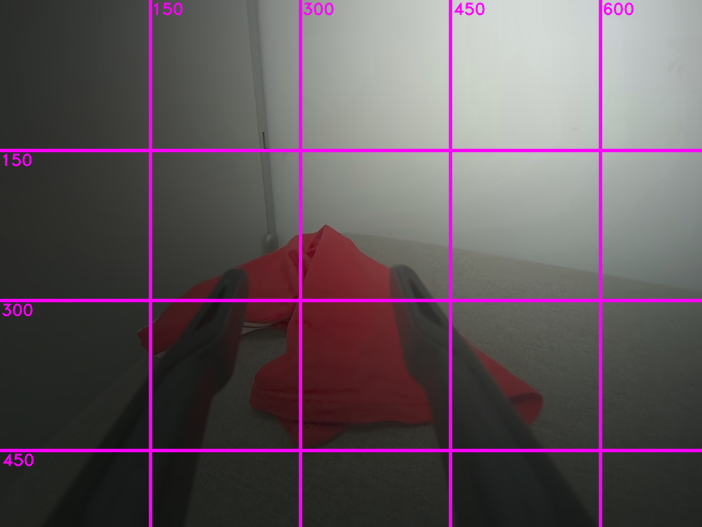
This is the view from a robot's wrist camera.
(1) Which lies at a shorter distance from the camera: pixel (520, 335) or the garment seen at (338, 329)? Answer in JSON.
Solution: {"result": "garment seen at (338, 329)"}
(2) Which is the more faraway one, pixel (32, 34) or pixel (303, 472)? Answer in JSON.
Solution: {"result": "pixel (32, 34)"}
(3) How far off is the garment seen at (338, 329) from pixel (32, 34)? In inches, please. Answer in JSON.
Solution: {"result_in": 16.8}
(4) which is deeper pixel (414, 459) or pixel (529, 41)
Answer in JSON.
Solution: {"result": "pixel (529, 41)"}
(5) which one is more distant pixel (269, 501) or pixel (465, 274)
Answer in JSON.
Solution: {"result": "pixel (465, 274)"}
